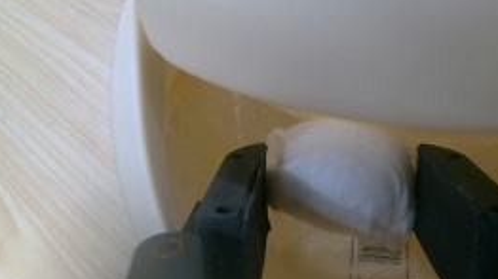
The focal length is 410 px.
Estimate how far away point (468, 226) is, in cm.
7.4
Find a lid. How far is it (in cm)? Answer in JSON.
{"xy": [417, 10], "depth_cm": 5.7}
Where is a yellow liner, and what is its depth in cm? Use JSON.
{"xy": [312, 257], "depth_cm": 21.5}
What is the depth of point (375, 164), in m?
0.095
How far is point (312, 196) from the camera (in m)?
0.093
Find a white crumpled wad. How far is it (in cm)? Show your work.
Pixel: (341, 190)
Edges: (268, 166), (412, 190)
Apparent size = sqrt((412 - 268)^2 + (190 - 166)^2) = 146 px
Physical size: about 3.4 cm
Distance = focal length * physical size / apparent size = 410 * 3.4 / 146 = 9.5 cm
